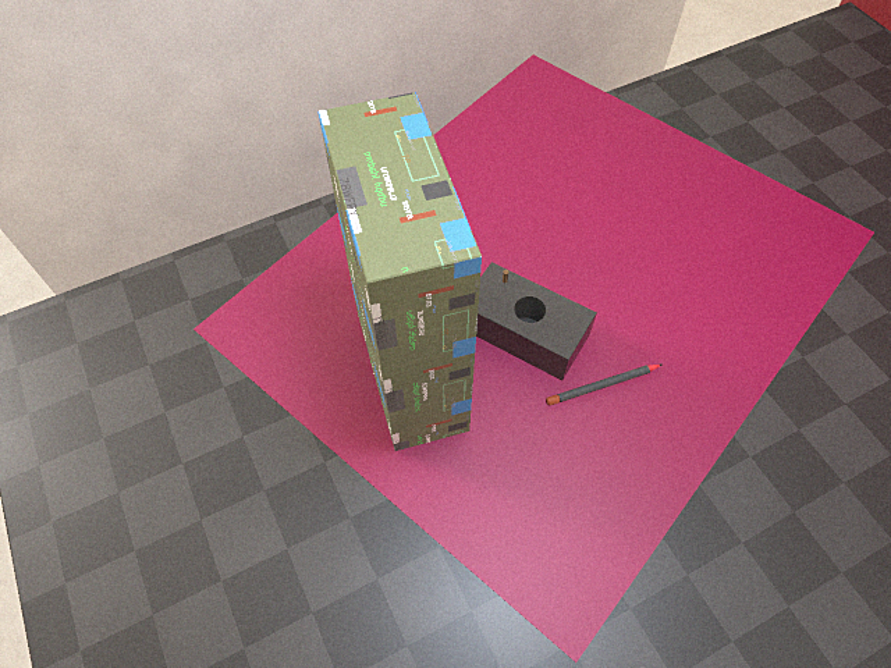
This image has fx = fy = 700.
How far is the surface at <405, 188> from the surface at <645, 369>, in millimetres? 294 millimeters
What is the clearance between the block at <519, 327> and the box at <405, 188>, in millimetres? 21 millimeters
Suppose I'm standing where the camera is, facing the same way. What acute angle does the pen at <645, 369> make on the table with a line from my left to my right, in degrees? 19 deg
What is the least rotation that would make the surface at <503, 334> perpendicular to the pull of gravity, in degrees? 89 deg
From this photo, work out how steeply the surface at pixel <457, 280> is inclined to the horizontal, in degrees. 90 deg
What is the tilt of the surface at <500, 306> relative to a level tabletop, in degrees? 0 deg
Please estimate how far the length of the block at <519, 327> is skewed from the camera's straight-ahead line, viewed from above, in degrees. 58 deg
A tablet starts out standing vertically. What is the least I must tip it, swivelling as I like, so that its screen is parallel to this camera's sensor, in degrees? 58 deg
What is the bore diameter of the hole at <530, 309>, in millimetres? 27 millimeters
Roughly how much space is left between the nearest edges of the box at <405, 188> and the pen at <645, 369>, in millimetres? 68 millimeters
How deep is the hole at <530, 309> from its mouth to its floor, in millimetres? 33 millimeters
